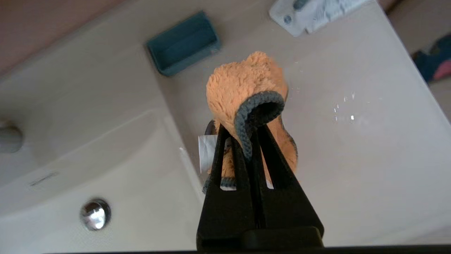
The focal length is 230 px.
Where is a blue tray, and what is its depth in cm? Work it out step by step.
Position in the image: (183, 44)
Opposite edges: (153, 62), (213, 28)
Span in pixels = √((213 - 153)² + (62 - 28)²) = 69 px
Actual span ≈ 12.4 cm
Depth = focal length · actual span / span in pixels = 230 · 12.4 / 69 = 41.3 cm
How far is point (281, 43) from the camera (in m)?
0.395
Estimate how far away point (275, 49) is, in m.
0.397
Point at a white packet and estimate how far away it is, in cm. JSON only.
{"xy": [316, 14], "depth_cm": 37.5}
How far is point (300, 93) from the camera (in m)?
0.386
